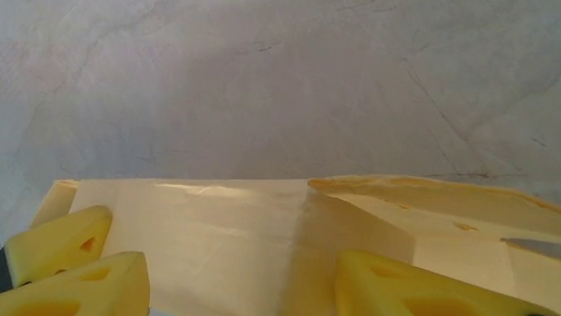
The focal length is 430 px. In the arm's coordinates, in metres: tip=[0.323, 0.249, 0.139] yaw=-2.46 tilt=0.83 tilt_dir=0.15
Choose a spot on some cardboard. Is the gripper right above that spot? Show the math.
Cardboard: at (241, 252)
Spot straight below the gripper: (246, 269)
Gap right in the picture ≈ -0.005 m
Gap up in the picture ≈ 0.002 m
Picture right, in the arm's axes = (cos(yaw), sin(yaw)) = (cos(-2.46), sin(-2.46)) = (-0.777, -0.630)
Picture up, in the arm's axes = (-sin(yaw), cos(yaw)) = (0.630, -0.777)
Move = gap right × picture right + gap up × picture up = -0.005 × (-0.777, -0.630) + 0.002 × (0.630, -0.777) = (0.005, 0.002) m
Target = tip + move = (0.323, 0.249) + (0.005, 0.002) = (0.328, 0.251) m
Length of the move = √(0.005² + 0.002²) = 0.005 m
Lined up (within 0.02 m)? 0.005 < 0.02, so yes
